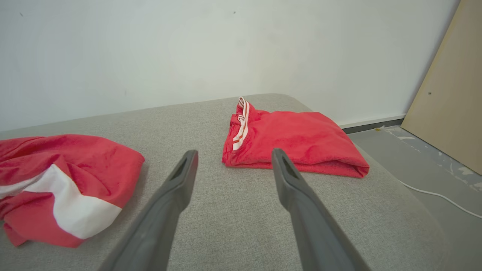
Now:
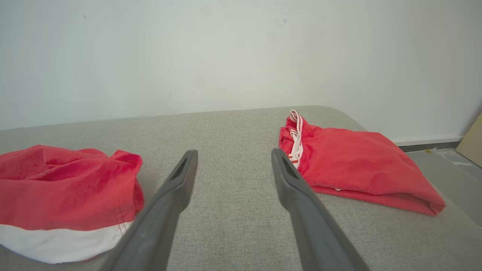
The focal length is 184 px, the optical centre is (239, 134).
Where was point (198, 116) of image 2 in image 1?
[152, 110]
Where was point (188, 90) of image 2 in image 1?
[143, 86]
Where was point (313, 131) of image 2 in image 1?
[260, 115]
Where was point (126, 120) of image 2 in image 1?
[74, 121]
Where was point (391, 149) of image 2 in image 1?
[326, 125]
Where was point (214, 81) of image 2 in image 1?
[169, 76]
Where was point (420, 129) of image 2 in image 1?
[368, 110]
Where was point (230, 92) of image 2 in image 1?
[188, 86]
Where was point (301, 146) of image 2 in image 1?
[246, 129]
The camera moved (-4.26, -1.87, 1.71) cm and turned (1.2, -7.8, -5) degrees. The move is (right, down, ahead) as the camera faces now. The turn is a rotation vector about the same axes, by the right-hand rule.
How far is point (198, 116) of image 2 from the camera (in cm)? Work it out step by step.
In image 1: (152, 110)
Lens distortion: small
With the camera's turn undone = (152, 110) rotated by (-1.2, 7.8, 5) degrees = (183, 109)
Disparity in x = 183 - 198 = -15 px
Pixels from centre = 183 - 239 = -56 px
Depth = (focal length * move right - pixels from centre * move ahead) / disparity = (184 * (-4.26) - (-56) * 1.71) / (-15) = (-783.84 - (-95.76)) / (-15) = -688.08 / (-15) = 45.9 cm
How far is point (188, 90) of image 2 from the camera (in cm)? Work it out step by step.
In image 1: (143, 86)
Lens distortion: small
With the camera's turn undone = (143, 86) rotated by (-1.2, 7.8, 5) degrees = (177, 86)
Disparity in x = 177 - 188 = -11 px
Pixels from centre = 177 - 239 = -62 px
Depth = (focal length * move right - pixels from centre * move ahead) / disparity = (184 * (-4.26) - (-62) * 1.71) / (-11) = (-783.84 - (-106.02)) / (-11) = -677.82 / (-11) = 61.6 cm
